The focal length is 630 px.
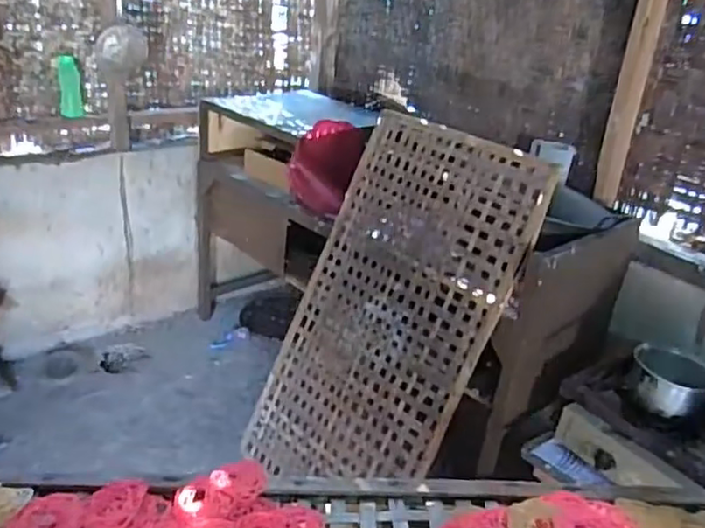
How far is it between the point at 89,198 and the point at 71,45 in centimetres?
49.6

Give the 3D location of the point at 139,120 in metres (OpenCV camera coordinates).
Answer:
(-0.765, -0.517, 2.265)

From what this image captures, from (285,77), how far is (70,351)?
4.315ft

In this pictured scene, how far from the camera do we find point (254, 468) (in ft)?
2.409

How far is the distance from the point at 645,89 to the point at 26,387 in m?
2.084

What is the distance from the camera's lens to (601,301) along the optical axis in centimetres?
174.9

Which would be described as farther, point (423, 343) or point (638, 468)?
point (423, 343)

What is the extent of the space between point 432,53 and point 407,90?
170 mm

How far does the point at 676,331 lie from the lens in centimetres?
169.8

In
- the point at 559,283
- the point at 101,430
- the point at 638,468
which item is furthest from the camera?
the point at 101,430

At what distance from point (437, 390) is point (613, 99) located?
3.044ft

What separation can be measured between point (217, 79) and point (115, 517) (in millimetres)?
1980

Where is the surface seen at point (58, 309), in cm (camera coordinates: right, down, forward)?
(-104.9, 16.3, 224.9)

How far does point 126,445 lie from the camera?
1.972 metres

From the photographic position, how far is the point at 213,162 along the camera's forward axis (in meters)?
2.244

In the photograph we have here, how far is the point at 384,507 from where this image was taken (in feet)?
2.373

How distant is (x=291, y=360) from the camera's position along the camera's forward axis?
185.7 cm

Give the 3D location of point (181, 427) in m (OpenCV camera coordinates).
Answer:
(-0.553, 0.527, 2.050)

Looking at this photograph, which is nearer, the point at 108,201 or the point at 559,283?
the point at 559,283

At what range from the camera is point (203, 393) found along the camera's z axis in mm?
2170

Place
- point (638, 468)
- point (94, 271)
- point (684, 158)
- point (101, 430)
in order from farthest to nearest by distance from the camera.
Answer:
1. point (94, 271)
2. point (101, 430)
3. point (684, 158)
4. point (638, 468)

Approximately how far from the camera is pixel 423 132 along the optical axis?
1.660m

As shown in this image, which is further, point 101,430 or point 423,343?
point 101,430
